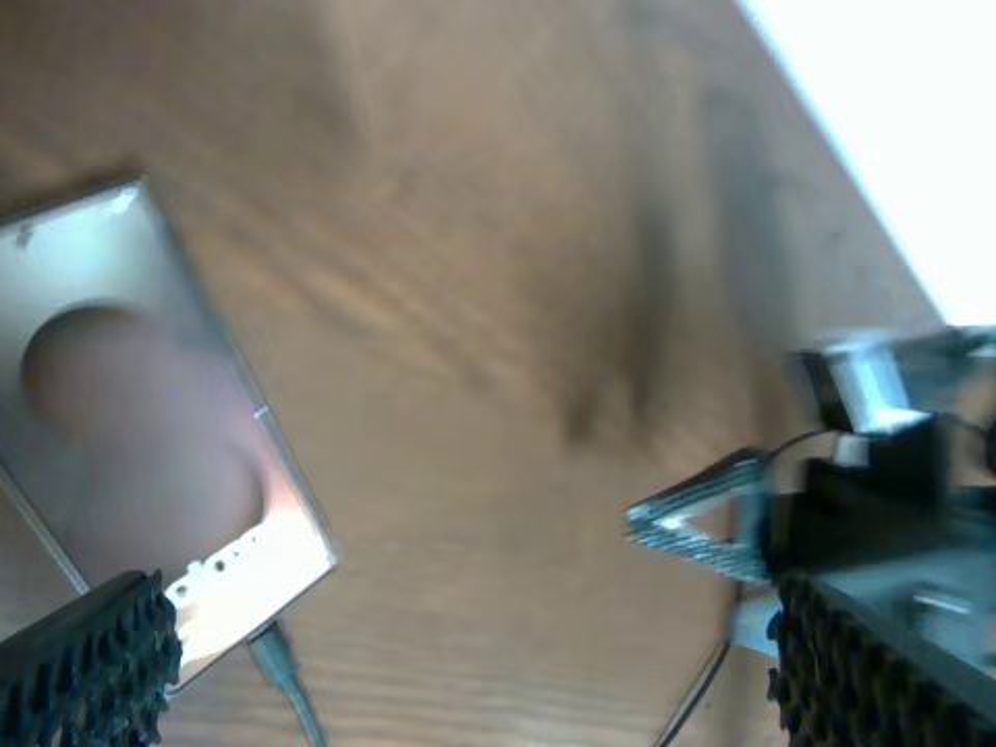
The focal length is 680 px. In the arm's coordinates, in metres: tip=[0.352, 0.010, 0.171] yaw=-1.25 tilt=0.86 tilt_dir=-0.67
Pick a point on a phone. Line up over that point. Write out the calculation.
Phone: pixel (50, 318)
Where the gripper would land: (121, 464)
Error right in the picture ≈ -0.019 m
Error up in the picture ≈ 0.046 m
Picture right, in the arm's axes = (cos(yaw), sin(yaw)) = (cos(-1.25), sin(-1.25)) = (0.315, -0.949)
Picture up, in the arm's axes = (-sin(yaw), cos(yaw)) = (0.949, 0.315)
Move = error right × picture right + error up × picture up = -0.019 × (0.315, -0.949) + 0.046 × (0.949, 0.315) = (0.038, 0.033) m
New position = tip + move = (0.352, 0.010) + (0.038, 0.033) = (0.390, 0.043) m
Distance to move = √(0.038² + 0.033²) = 0.050 m
Lined up to begin with (within 0.02 m)? 0.050 ≥ 0.02, so no
